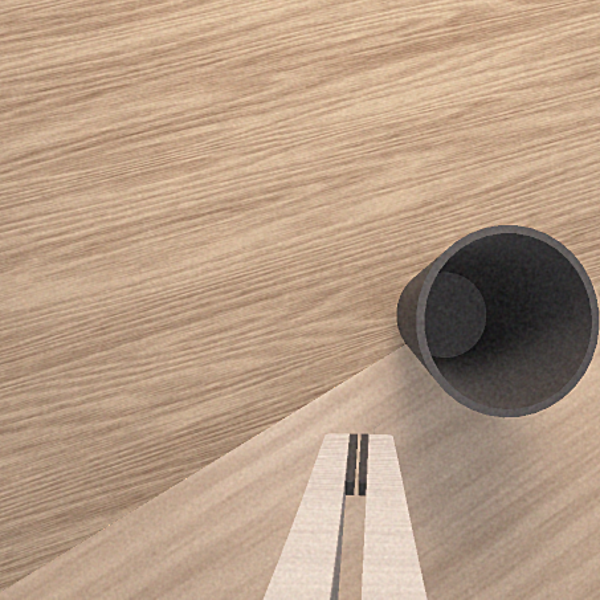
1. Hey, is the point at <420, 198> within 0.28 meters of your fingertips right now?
yes
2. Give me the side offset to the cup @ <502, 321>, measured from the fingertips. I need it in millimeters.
About 64 millimeters right, I think.
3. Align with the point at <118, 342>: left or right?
I'm going with left.
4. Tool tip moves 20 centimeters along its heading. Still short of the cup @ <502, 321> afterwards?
no
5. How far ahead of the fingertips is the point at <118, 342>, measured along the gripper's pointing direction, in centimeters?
Close to 12.1 centimeters.
